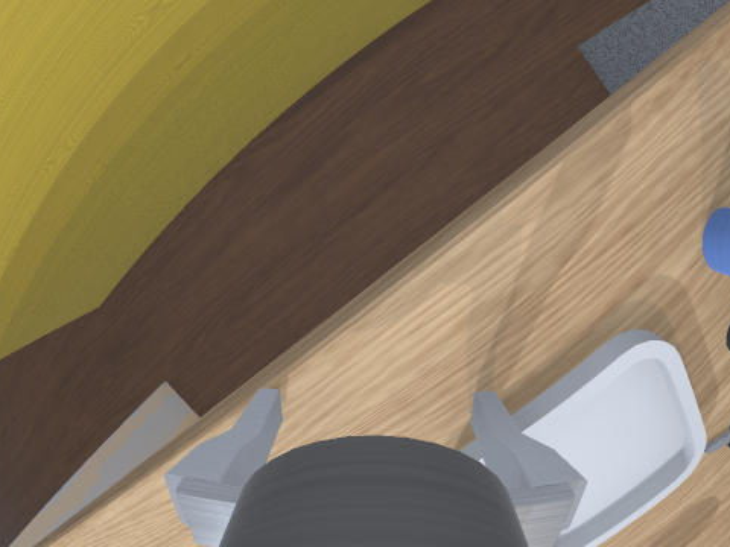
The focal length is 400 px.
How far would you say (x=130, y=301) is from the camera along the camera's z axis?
105.9 cm

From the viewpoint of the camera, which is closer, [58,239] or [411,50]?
[58,239]

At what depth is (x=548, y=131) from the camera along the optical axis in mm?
899

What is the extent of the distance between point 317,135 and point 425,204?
0.314m

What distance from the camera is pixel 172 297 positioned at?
104.7 cm

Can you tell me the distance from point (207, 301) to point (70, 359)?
2.137ft

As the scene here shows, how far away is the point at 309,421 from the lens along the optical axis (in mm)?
141

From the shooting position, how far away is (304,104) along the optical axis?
0.916m

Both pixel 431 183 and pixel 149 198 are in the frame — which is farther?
pixel 431 183

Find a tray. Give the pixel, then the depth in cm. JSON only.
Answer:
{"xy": [618, 432], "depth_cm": 13.5}

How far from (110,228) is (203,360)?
51.9 cm

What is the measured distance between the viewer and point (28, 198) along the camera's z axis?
38.9 centimetres

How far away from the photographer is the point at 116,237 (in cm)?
76.9

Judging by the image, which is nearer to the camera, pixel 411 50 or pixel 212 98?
pixel 212 98

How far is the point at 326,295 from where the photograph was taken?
3.356 feet

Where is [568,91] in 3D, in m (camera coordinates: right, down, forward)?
(0.524, -0.473, 0.871)

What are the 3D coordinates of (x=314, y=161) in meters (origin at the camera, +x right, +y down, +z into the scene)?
(-0.125, -0.273, 0.948)

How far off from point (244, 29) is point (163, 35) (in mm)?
145
